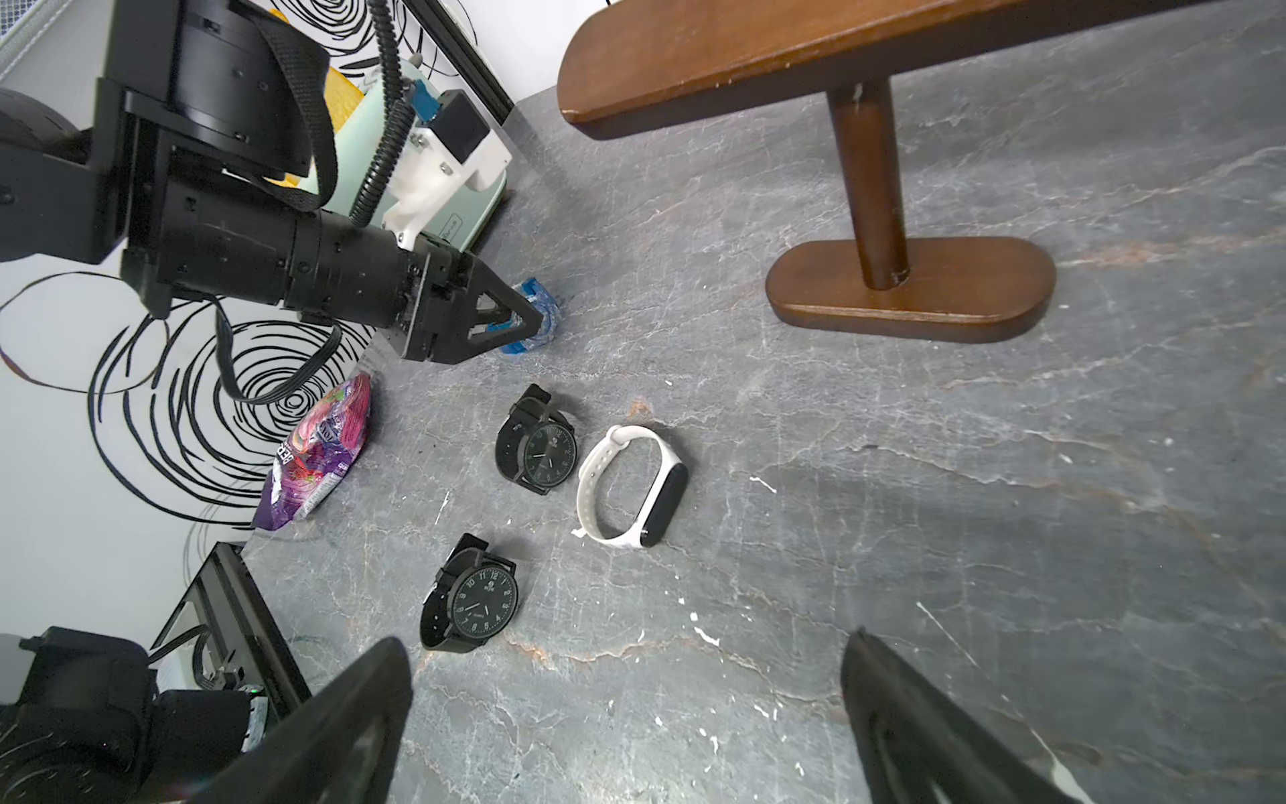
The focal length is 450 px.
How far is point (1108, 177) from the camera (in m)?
0.207
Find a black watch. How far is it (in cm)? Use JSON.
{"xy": [471, 604], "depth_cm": 26.0}
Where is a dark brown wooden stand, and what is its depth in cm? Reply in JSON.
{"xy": [940, 289], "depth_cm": 20.8}
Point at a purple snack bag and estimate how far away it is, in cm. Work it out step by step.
Location: (315, 459)
Edges: (291, 434), (343, 476)
Span in pixels = √((343 − 291)² + (476 − 434)²) = 67 px
True span ≈ 6.9 cm
Depth = focal length × true span ÷ span in pixels = 450 × 6.9 ÷ 67 = 46.3 cm
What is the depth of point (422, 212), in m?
0.272
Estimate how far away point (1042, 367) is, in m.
0.188
